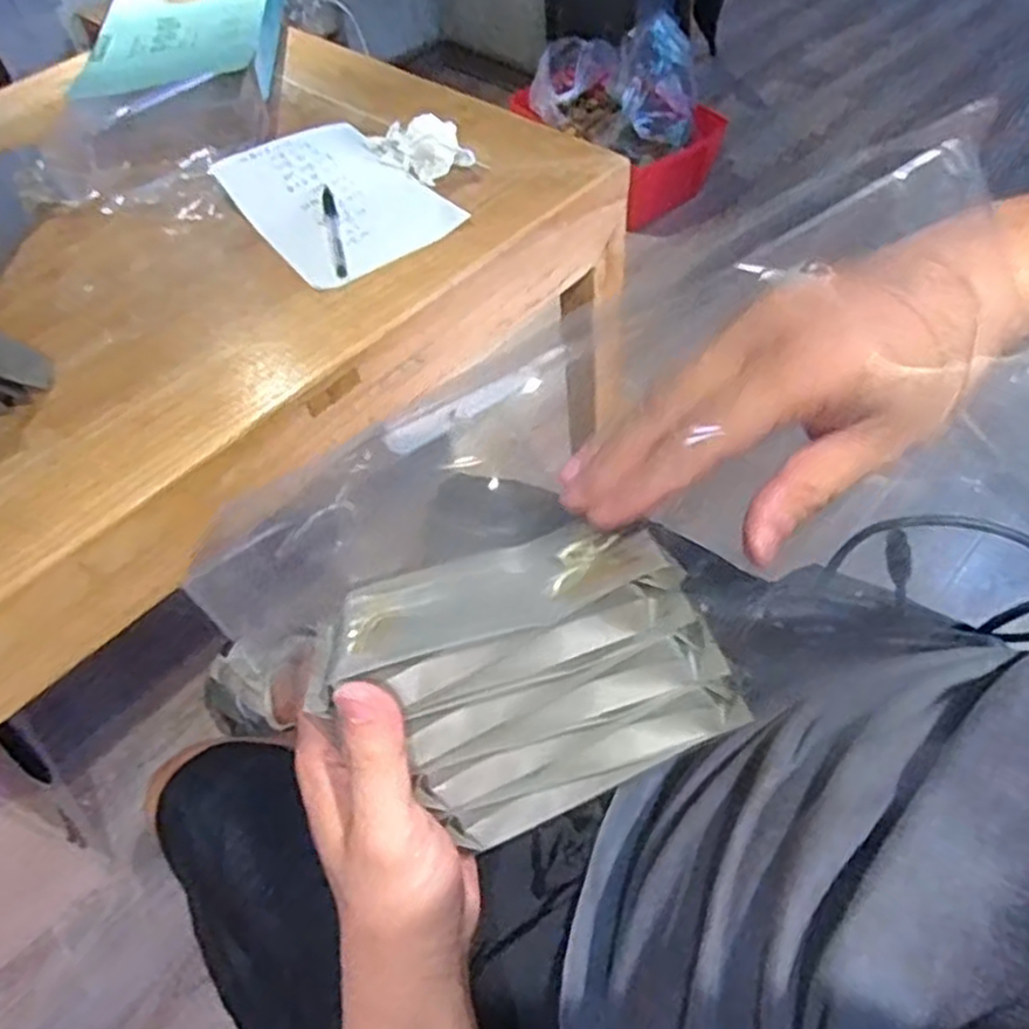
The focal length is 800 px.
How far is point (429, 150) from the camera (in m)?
0.731
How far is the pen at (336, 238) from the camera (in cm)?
69.1
